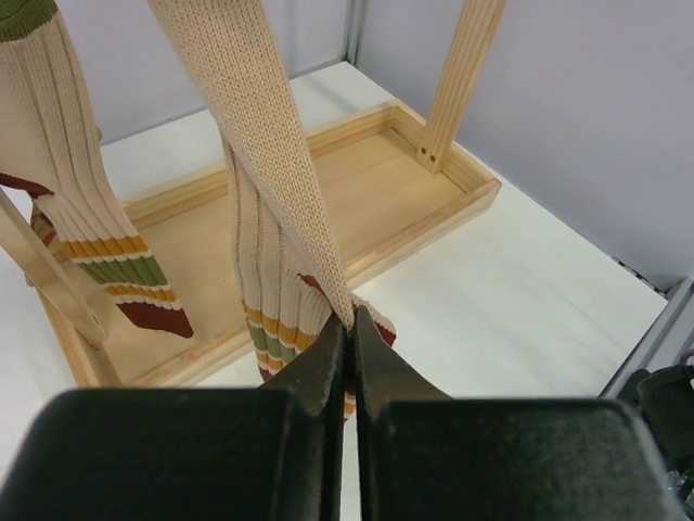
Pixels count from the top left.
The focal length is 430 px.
Measured in 3D, the distance from point (408, 153) to point (143, 41) is 42.4cm.
The additional distance from the camera to point (651, 345), beyond point (309, 314), is 38.7cm.
Point (583, 32) and point (206, 268) sit about 58.9cm from each other.
A straight line from point (615, 90) to point (651, 345) would be 34.5cm long.
Checking point (206, 268) against point (408, 153), the farther from the camera turns out to be point (408, 153).
